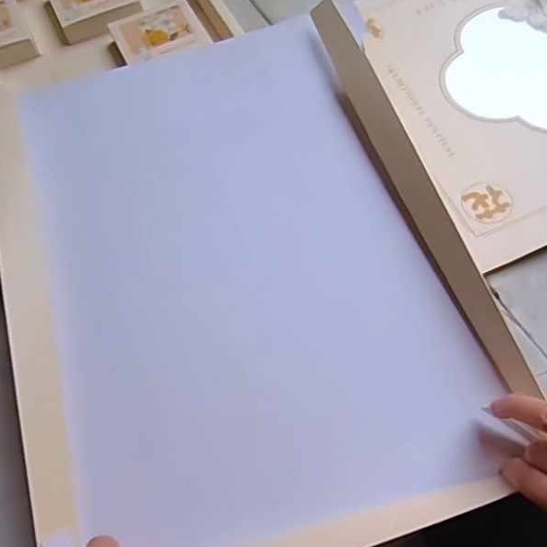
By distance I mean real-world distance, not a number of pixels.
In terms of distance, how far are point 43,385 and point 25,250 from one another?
10.2 centimetres

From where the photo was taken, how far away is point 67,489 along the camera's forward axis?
36.5 cm

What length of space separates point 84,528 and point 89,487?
1.04 inches

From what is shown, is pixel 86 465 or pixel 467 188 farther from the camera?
pixel 467 188

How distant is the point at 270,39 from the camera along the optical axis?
48.8 centimetres

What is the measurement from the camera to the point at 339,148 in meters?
0.459

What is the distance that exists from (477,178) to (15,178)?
0.393 meters

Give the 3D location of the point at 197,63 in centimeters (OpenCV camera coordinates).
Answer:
(-6.7, -18.7, 49.1)

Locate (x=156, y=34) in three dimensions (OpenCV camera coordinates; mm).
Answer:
(-117, -240, 559)

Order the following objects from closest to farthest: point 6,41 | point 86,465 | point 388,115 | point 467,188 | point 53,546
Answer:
point 53,546 < point 86,465 < point 388,115 < point 467,188 < point 6,41

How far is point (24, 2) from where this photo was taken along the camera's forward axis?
24.40 inches

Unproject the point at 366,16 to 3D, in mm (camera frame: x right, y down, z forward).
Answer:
(105, -287, 612)

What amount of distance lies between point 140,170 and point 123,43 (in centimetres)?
17.9

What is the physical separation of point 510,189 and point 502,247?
0.057 meters

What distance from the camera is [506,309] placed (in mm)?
435

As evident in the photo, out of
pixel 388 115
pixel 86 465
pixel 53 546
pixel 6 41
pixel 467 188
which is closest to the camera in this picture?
pixel 53 546

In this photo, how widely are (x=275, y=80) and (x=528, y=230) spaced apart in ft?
0.843

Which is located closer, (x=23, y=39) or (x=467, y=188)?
(x=467, y=188)

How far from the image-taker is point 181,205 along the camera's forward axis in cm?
46.0

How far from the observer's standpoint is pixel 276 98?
1.564 ft

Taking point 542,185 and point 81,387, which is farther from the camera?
point 542,185

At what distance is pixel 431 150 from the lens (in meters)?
0.515

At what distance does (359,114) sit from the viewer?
0.452 meters
